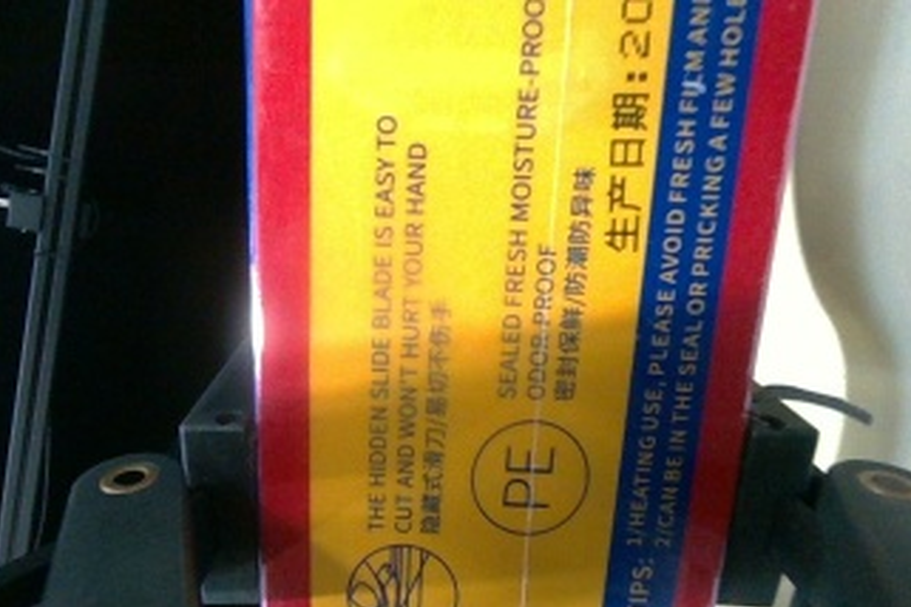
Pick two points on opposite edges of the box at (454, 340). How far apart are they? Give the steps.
Actual size ≈ 5.5 cm
Endpoints: (259, 340), (756, 340)
Size in pixels = 756 - 259 = 497 px
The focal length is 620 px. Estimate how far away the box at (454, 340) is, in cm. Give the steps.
Distance from the camera = focal length * actual size / size in pixels = 620 * 5.5 / 497 = 6.9 cm
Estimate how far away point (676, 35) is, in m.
0.060
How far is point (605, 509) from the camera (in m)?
0.073
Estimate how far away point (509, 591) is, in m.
0.076
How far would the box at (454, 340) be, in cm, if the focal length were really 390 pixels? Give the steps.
Distance from the camera = focal length * actual size / size in pixels = 390 * 5.5 / 497 = 4.3 cm
